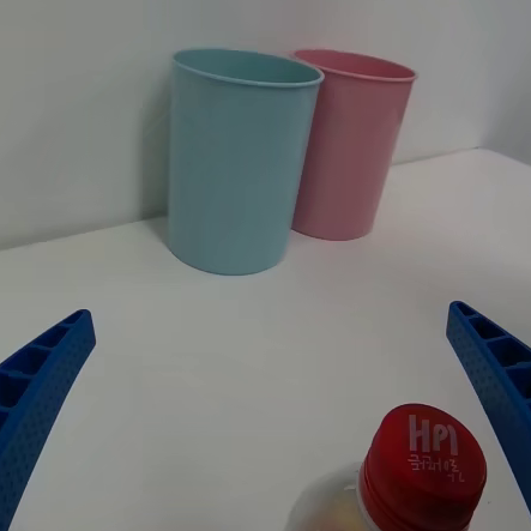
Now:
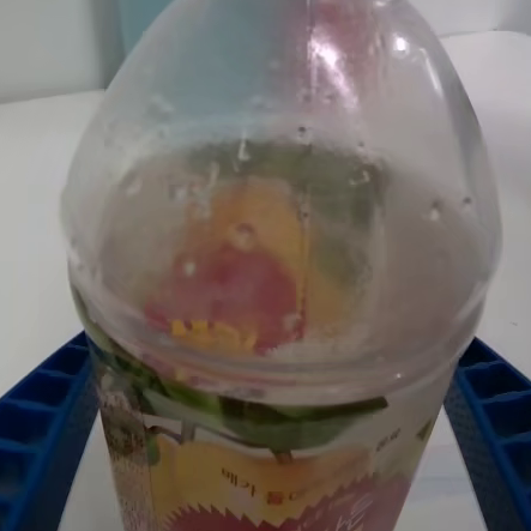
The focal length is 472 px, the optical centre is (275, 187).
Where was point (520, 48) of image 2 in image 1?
[498, 174]
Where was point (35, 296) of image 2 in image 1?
[121, 468]
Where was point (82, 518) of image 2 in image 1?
out of view
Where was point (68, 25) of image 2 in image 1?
[119, 172]
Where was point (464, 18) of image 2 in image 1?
[450, 143]
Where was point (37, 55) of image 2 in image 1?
[91, 197]
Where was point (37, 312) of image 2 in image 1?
[125, 485]
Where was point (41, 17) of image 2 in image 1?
[98, 167]
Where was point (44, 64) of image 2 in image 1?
[95, 203]
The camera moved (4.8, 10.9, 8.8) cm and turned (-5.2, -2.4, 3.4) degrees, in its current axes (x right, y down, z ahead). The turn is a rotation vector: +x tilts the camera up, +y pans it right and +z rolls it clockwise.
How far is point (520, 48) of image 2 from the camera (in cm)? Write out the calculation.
Match in image 1: (498, 174)
Lens distortion: small
Without the rotation = (498, 174) rotated by (5.2, 2.4, -3.4) degrees = (522, 116)
Parallax in y = 116 - 48 = 68 px
Pixels from centre = 116 - 187 = -71 px
Depth = (focal length × move down - pixels from centre × move ahead) / parallax = (472 × 10.9 - (-71) × 8.8) / 68 = (5144.8 - (-624.8)) / 68 = 5769.6 / 68 = 84.8 cm
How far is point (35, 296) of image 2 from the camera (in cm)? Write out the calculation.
Match in image 1: (121, 468)
Lens distortion: small
Without the rotation = (121, 468) rotated by (5.2, 2.4, -3.4) degrees = (164, 417)
Parallax in x = 164 - 35 = 129 px
Pixels from centre = 164 - 275 = -111 px
Depth = (focal length × move right - pixels from centre × move ahead) / parallax = (472 × 4.8 - (-111) × 8.8) / 129 = (2265.6 - (-976.8)) / 129 = 3242.4 / 129 = 25.1 cm
